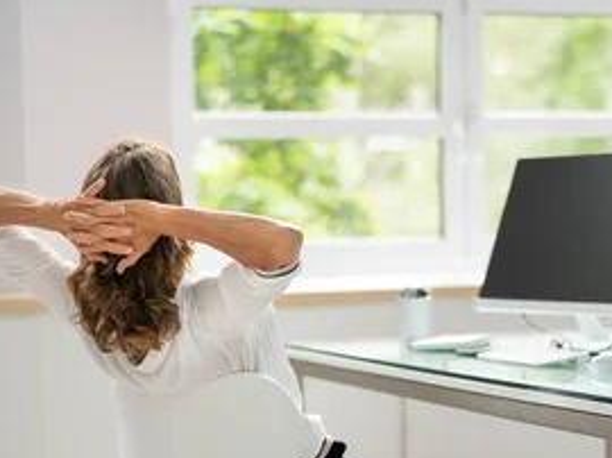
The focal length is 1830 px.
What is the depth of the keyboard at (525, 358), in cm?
365.8
